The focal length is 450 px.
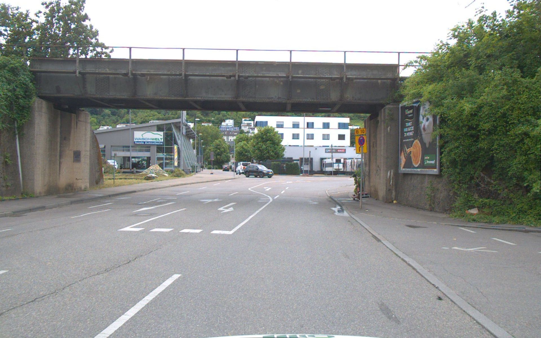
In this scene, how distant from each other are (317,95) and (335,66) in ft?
5.03

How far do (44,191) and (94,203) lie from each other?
2.55m

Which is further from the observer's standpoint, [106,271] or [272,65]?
[272,65]

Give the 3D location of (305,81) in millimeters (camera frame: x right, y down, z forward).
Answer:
(1443, -3796, 21341)

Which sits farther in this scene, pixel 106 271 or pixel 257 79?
pixel 257 79

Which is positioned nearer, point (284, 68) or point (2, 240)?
point (2, 240)

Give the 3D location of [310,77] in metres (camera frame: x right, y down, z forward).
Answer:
(1.62, -3.84, 20.70)

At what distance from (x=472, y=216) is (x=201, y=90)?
43.1 ft

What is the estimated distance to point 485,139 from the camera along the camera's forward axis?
14.3 meters

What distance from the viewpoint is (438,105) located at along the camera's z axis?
15.4m

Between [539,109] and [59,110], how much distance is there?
22.7 metres

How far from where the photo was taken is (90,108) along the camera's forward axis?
83.6 ft

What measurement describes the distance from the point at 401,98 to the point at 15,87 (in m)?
17.2

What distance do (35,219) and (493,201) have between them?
47.6 ft

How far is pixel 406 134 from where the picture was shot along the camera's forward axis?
62.6 ft

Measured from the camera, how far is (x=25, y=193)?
2083 centimetres

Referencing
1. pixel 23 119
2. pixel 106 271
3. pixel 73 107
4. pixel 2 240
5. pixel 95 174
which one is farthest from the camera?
pixel 95 174

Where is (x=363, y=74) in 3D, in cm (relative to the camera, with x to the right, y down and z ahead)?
(413, -411, 2129)

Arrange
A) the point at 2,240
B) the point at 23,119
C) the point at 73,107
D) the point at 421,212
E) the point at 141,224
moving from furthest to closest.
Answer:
the point at 73,107 → the point at 23,119 → the point at 421,212 → the point at 141,224 → the point at 2,240

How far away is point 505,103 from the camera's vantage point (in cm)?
1357

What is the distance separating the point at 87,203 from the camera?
840 inches

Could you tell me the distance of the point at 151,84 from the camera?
2156 cm

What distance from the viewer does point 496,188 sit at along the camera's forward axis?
1399cm
